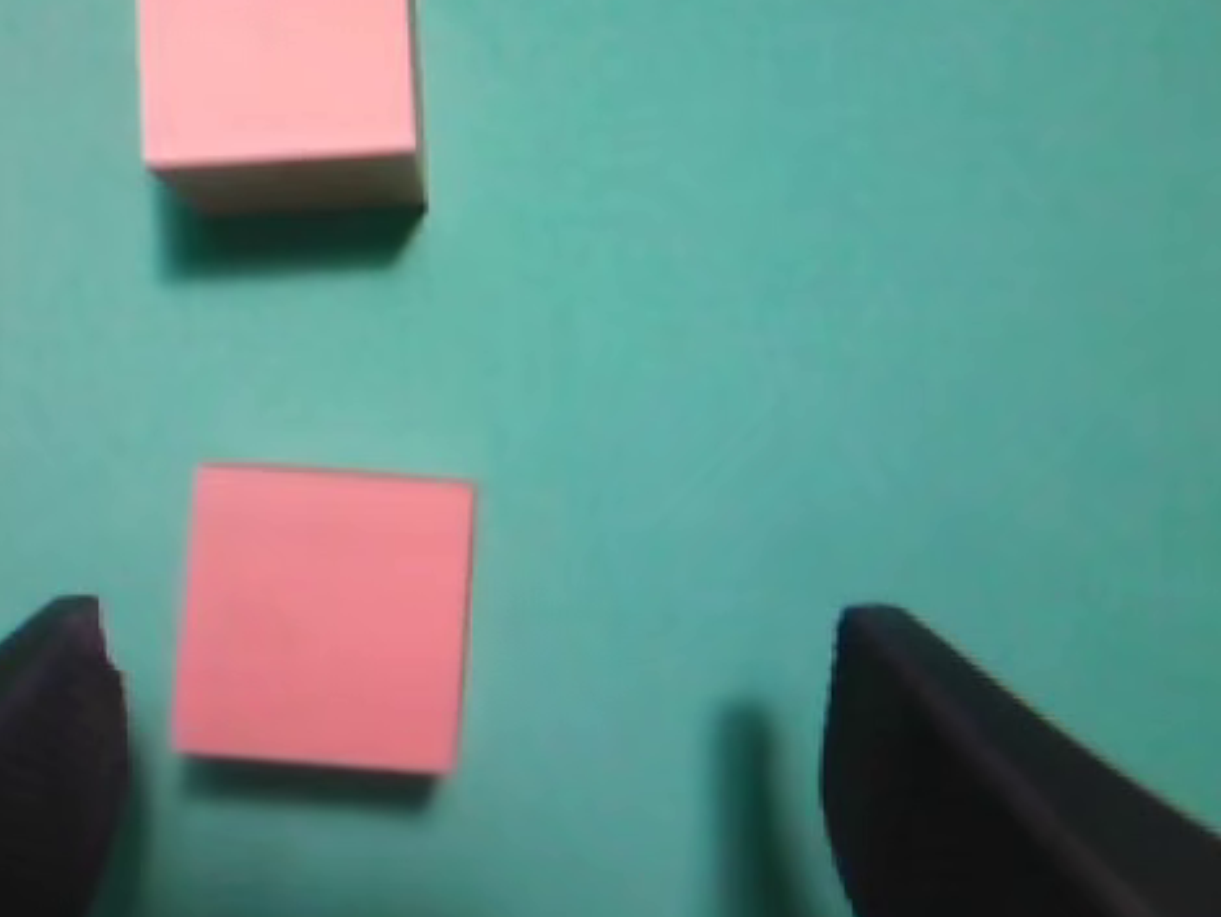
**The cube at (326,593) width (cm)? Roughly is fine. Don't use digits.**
three centimetres

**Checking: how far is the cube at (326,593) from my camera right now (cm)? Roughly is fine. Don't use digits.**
thirteen centimetres

